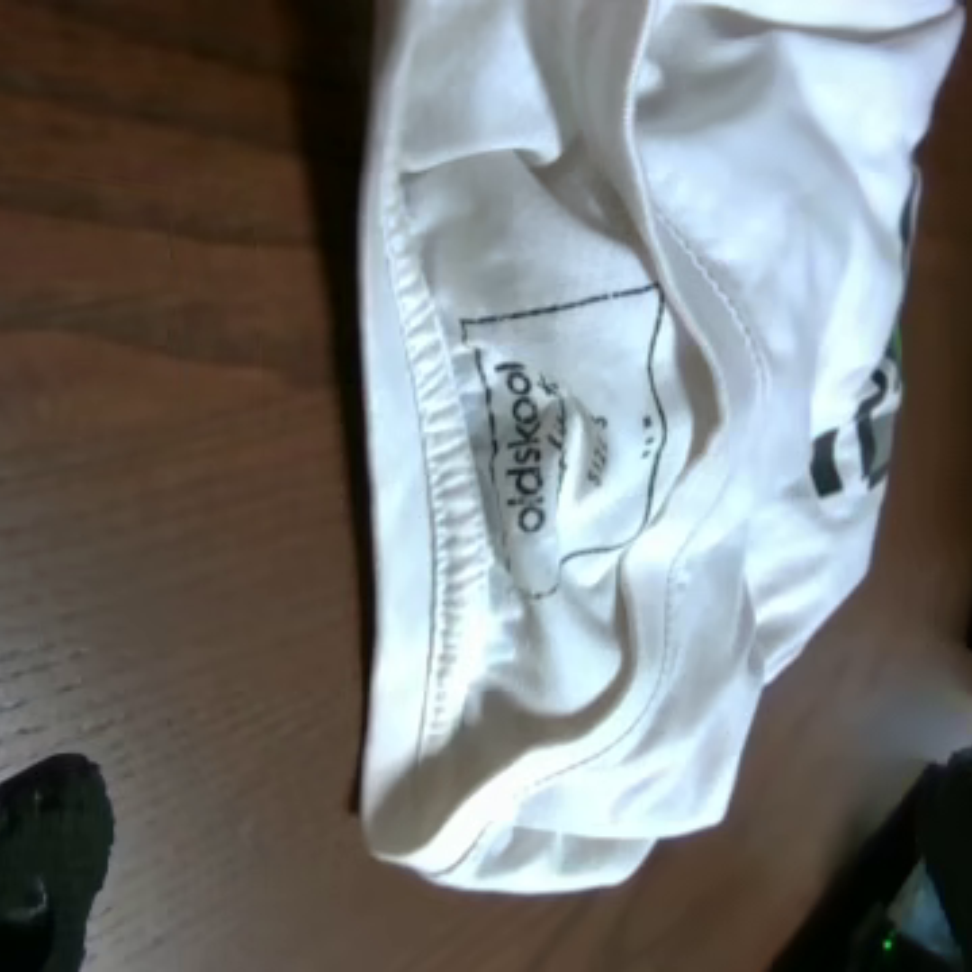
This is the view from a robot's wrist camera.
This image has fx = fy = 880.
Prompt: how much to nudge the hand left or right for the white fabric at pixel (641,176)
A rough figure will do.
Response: 21 millimeters to the right

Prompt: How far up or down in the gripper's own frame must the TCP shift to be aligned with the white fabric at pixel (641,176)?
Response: 54 millimeters up

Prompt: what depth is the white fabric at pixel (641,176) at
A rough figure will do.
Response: approx. 147 millimeters

